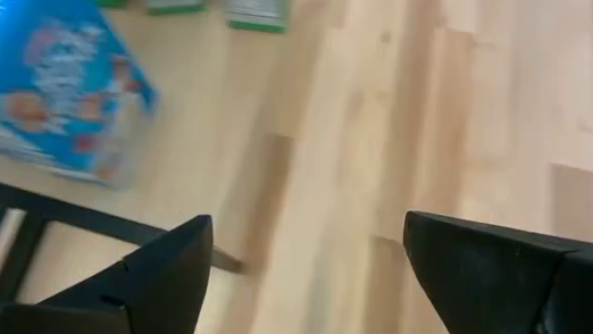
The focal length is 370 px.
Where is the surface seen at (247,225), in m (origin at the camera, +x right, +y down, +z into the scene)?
(-0.051, 0.059, 0.371)

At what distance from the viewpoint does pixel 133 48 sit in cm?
25.9

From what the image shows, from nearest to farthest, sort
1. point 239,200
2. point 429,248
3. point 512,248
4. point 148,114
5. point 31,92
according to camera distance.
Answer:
point 512,248
point 429,248
point 31,92
point 148,114
point 239,200

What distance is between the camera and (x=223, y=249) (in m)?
0.36

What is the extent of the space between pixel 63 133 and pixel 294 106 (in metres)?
0.28

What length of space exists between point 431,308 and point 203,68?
29.4 cm

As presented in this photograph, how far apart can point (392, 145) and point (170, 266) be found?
35.5cm

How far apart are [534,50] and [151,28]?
42.5 cm

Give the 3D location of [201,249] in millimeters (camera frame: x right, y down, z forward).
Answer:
(-25, 21, 94)

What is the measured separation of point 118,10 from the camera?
26.9cm

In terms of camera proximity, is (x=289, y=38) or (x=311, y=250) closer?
(x=311, y=250)

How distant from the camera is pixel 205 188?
15.06 inches

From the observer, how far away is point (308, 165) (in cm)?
39.3

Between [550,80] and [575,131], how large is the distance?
0.06 meters

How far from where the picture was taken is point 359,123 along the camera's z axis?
41.0 cm

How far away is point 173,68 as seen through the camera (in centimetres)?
25.4

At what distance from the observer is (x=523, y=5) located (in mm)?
463

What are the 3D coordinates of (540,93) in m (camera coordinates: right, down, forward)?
(0.271, -0.082, 0.425)

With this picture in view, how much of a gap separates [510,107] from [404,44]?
0.446 ft

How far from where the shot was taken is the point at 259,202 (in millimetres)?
379

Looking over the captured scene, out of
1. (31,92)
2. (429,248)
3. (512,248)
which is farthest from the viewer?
(31,92)

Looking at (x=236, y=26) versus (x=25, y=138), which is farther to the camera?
(x=236, y=26)

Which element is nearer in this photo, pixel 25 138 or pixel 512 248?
pixel 512 248
